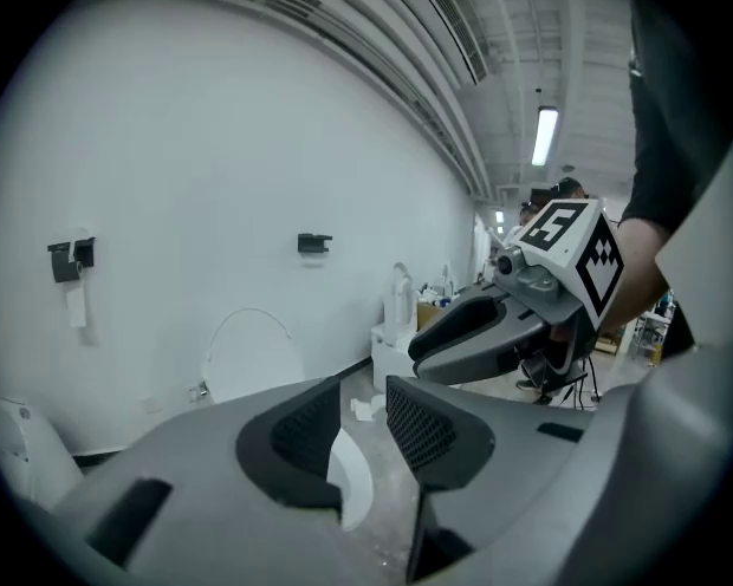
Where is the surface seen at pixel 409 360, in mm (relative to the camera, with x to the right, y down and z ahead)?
(275, 433, 1082)

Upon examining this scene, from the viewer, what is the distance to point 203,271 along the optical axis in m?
0.597

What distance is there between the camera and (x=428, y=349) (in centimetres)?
17.0

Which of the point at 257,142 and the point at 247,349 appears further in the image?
the point at 257,142

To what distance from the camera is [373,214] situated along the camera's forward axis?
4.238ft

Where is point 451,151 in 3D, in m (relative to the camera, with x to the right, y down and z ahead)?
(1.191, -1.969, 1.974)

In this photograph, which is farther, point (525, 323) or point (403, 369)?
point (403, 369)

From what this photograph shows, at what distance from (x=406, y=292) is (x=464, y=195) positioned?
308.6 centimetres

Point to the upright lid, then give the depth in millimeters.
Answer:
(253, 357), 556 millimeters

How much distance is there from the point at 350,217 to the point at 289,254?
498 millimetres

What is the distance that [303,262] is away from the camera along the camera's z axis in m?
0.960

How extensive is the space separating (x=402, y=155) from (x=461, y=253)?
255.0cm

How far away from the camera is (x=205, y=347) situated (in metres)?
0.635

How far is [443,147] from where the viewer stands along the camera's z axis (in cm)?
177.1

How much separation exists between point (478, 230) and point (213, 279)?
5515 mm

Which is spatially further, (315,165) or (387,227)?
(387,227)

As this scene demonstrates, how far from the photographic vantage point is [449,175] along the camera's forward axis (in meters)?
2.361

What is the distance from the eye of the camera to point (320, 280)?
107.2cm
